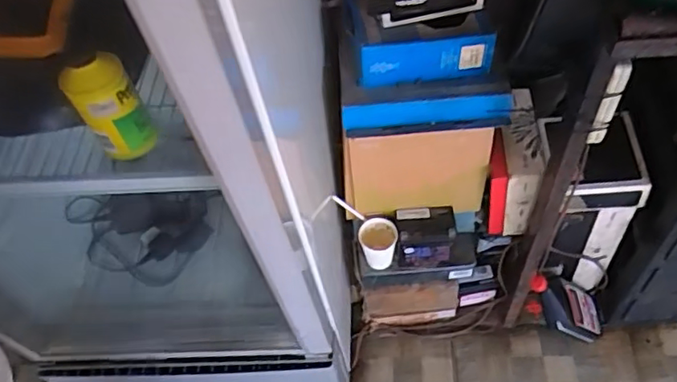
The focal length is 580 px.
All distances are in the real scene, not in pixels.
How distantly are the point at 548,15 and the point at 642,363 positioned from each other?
2.529 ft

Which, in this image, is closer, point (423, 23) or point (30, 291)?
point (423, 23)

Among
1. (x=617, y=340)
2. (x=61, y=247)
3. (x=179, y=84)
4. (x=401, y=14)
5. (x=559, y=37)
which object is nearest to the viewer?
(x=179, y=84)

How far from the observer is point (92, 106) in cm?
69.5

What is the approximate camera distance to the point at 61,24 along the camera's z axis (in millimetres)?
730

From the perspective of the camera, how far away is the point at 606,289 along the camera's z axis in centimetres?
122.1

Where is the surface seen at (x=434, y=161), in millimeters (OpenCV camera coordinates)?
(166, -51, 989)

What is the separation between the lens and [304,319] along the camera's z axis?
2.964ft

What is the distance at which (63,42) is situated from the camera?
0.741m

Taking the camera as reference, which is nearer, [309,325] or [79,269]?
[309,325]

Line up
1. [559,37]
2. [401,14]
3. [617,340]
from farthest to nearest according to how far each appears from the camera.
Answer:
[617,340] → [559,37] → [401,14]

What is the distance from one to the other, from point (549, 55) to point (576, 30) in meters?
0.070

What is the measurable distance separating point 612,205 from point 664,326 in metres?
0.453

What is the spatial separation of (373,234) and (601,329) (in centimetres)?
56.8

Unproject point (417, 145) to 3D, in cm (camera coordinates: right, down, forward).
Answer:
(13.1, -7.5, 95.7)

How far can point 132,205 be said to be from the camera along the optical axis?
3.659 feet

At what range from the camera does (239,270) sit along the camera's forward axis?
1125 mm

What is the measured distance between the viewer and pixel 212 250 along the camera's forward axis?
3.696ft

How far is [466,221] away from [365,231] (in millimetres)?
203

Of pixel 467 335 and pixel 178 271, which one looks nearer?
pixel 178 271

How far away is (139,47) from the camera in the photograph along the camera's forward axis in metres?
0.738

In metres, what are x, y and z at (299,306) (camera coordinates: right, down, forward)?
(-0.055, 0.170, 0.876)

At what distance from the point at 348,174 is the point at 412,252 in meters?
0.206
